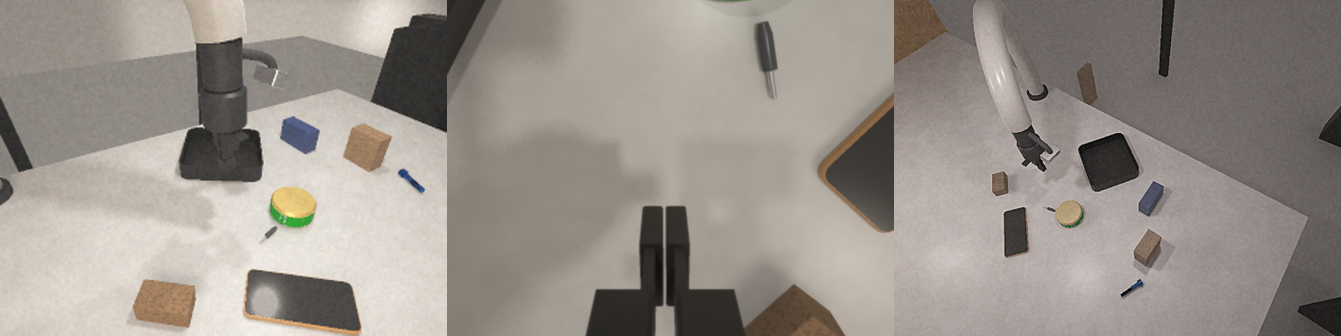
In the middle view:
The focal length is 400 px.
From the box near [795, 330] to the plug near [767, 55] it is 18 cm.
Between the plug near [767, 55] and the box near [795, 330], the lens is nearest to the plug.
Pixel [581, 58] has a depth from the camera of 24 cm.
